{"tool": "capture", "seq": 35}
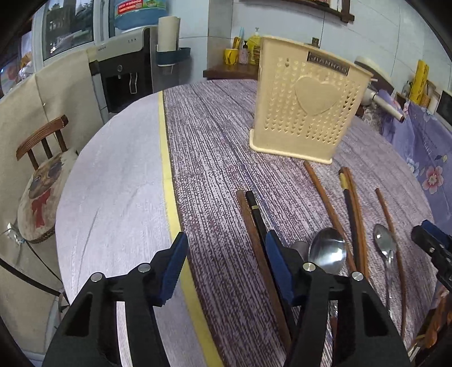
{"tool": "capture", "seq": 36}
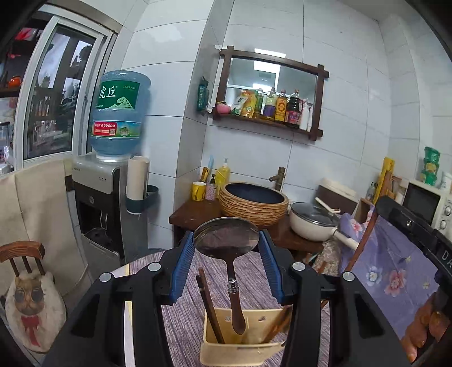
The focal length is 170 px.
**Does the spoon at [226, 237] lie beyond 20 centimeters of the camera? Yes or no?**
no

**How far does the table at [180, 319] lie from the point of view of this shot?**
The depth is 31.2 centimeters.

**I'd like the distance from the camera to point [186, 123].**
I'd estimate 79.9 centimeters.

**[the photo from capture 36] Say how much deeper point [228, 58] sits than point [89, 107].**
Around 32.3 centimeters, I think.

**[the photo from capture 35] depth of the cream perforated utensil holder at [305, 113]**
Close to 18.1 centimeters.

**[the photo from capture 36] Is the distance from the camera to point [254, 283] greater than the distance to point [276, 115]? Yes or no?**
no

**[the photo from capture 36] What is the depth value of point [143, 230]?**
About 87.2 centimeters from the camera.

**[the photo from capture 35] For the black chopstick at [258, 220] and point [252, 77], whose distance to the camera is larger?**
Point [252, 77], it's more distant.

